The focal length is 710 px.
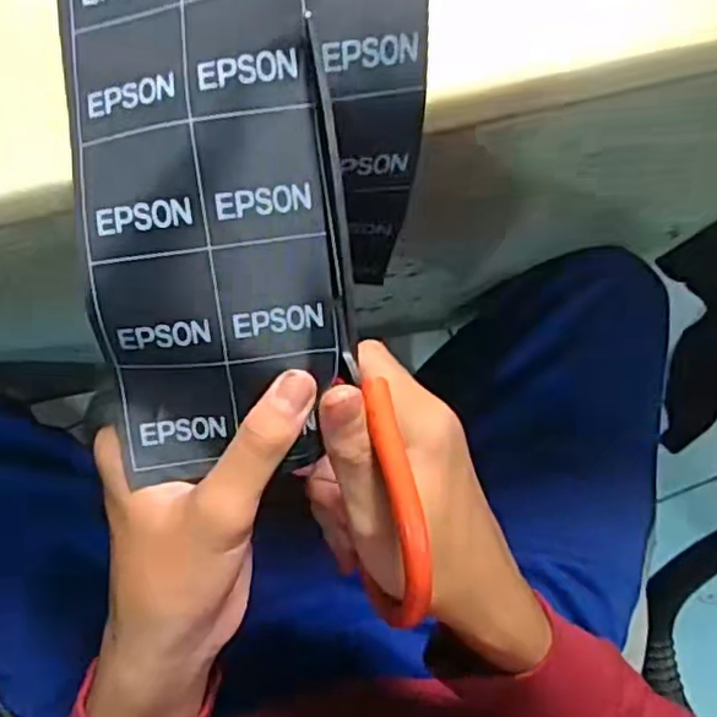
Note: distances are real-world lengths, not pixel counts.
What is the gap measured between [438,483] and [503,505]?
0.910 feet

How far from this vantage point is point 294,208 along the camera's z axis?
9.70 inches

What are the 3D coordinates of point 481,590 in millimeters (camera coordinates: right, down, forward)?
(48, 93, 279)

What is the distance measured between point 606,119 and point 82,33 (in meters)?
0.269

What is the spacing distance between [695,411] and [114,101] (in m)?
0.978

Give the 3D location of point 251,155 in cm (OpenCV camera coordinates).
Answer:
(-3.6, -6.5, 24.0)

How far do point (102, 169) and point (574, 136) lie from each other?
265mm

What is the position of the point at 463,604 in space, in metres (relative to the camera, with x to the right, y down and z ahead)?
(0.040, 0.098, 0.274)

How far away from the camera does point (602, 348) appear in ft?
1.874

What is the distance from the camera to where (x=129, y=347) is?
245 millimetres

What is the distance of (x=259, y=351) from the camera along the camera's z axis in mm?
255

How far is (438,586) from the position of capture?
270 mm

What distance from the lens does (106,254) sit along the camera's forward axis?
0.237 meters

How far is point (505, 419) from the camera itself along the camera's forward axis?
0.547 metres

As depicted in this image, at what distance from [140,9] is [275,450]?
155 mm

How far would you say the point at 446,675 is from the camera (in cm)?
34.3

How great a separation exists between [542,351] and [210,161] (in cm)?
38.0

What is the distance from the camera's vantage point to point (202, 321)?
0.809ft

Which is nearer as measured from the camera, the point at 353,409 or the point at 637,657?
the point at 353,409

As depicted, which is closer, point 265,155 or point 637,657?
point 265,155

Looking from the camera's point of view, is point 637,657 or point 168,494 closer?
point 168,494
